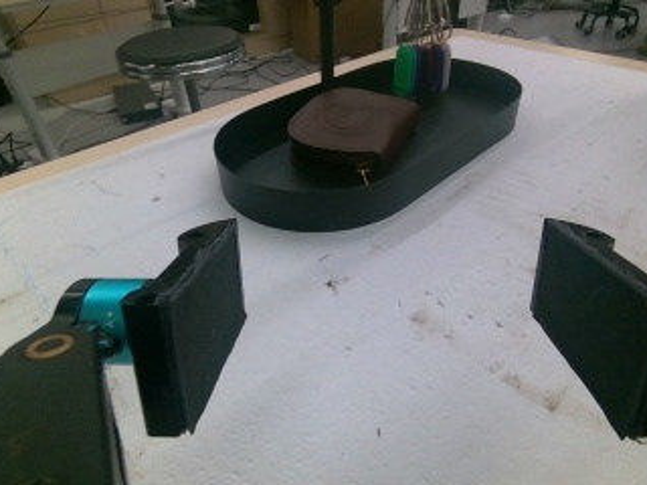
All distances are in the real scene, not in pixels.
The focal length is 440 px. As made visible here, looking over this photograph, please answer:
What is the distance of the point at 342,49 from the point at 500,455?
2.664m

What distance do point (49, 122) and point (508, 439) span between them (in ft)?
7.918

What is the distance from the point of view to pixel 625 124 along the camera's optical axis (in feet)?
1.236

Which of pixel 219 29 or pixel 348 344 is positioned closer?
pixel 348 344

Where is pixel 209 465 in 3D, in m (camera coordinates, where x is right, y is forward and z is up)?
(-0.043, 0.169, -0.085)

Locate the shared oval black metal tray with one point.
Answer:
(255,182)

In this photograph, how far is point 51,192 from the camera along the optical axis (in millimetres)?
337

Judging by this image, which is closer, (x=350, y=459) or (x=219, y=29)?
(x=350, y=459)

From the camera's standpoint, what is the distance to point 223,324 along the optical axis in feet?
0.310

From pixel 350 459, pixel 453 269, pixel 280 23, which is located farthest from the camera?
pixel 280 23

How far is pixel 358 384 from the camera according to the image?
192 mm

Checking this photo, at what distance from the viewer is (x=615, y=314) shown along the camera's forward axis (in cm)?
7.6

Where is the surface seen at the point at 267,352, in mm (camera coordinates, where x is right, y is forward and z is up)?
(-26, 209, -52)

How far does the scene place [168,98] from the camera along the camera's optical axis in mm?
2097

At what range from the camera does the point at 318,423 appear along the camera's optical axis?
0.179 meters

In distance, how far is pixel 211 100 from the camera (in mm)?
2194

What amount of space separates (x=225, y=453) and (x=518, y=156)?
0.298 metres

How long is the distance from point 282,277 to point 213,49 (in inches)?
39.13
